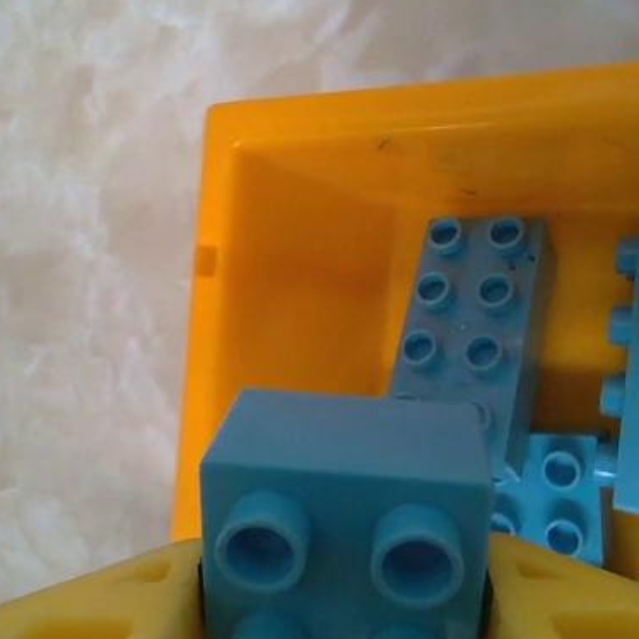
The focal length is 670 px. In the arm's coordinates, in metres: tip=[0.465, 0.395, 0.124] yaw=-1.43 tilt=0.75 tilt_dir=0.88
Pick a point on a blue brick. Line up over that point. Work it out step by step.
Blue brick: at (347, 556)
Where the gripper would land: (343, 570)
Error right in the image ≈ 0.011 m
Error up in the image ≈ 0.008 m
Image right, in the arm's axes = (cos(yaw), sin(yaw)) = (cos(-1.43), sin(-1.43)) = (0.140, -0.990)
Image up, in the arm's axes = (-sin(yaw), cos(yaw)) = (0.990, 0.140)
Move = error right * image right + error up * image up = 0.011 * (0.140, -0.990) + 0.008 * (0.990, 0.140) = (0.009, -0.010) m
New position = tip + move = (0.465, 0.395) + (0.009, -0.010) = (0.474, 0.385) m
Length of the move = sqrt(0.009^2 + (-0.010)^2) = 0.013 m
Already lined up (within 0.02 m)? 0.013 < 0.02, so yes
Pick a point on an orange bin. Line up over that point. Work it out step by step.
Orange bin: at (306, 226)
Where the gripper would land: (343, 570)
Error right in the image ≈ -0.043 m
Error up in the image ≈ 0.063 m
Image right, in the arm's axes = (cos(yaw), sin(yaw)) = (cos(-1.43), sin(-1.43)) = (0.140, -0.990)
Image up, in the arm's axes = (-sin(yaw), cos(yaw)) = (0.990, 0.140)
Move = error right * image right + error up * image up = -0.043 * (0.140, -0.990) + 0.063 * (0.990, 0.140) = (0.056, 0.051) m
New position = tip + move = (0.465, 0.395) + (0.056, 0.051) = (0.521, 0.446) m
Length of the move = sqrt(0.056^2 + 0.051^2) = 0.076 m
Already lined up (within 0.02 m)? 0.076 >= 0.02, so no
